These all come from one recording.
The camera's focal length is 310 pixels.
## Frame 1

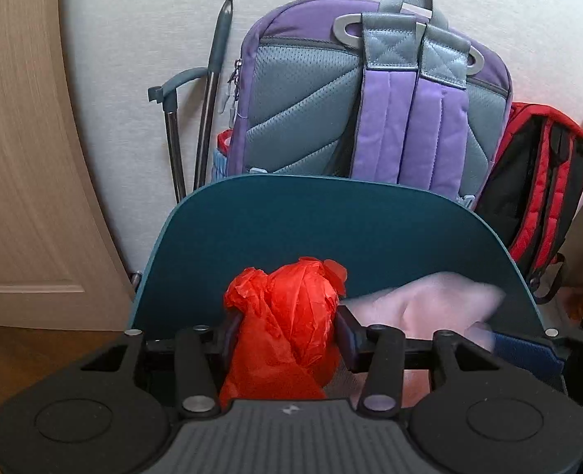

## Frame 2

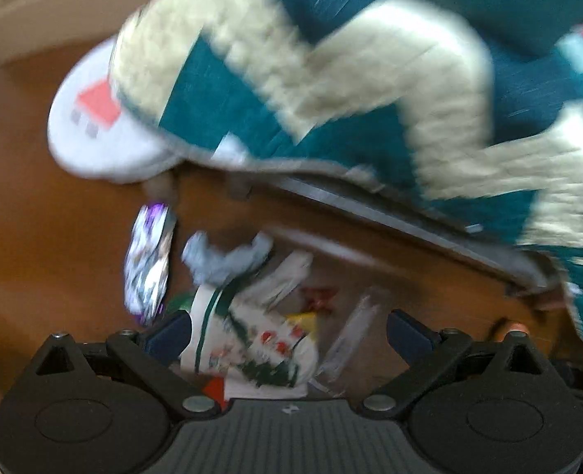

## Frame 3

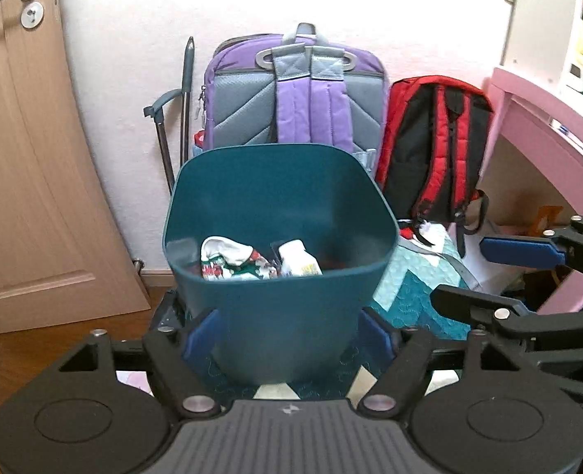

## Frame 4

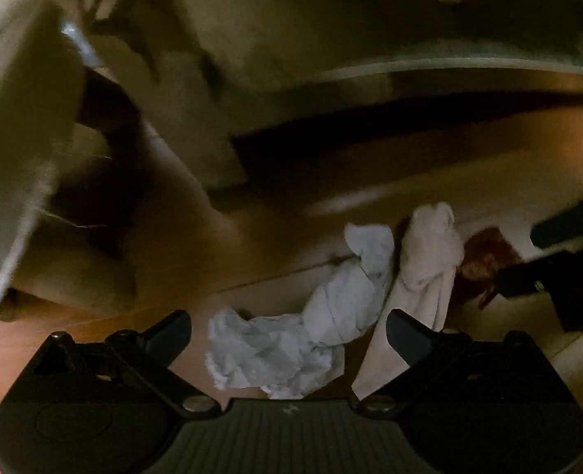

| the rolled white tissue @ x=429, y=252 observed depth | 182 millimeters |
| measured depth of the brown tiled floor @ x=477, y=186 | 199 millimeters |
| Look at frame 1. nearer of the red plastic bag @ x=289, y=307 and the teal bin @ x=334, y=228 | The red plastic bag |
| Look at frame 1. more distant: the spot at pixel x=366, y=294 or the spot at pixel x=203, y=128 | The spot at pixel x=203, y=128 |
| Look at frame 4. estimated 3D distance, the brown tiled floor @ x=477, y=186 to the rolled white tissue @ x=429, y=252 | 72 millimeters |
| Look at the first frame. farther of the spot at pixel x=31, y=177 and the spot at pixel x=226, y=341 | The spot at pixel x=31, y=177 |
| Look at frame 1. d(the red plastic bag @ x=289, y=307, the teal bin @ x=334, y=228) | 126 millimeters |
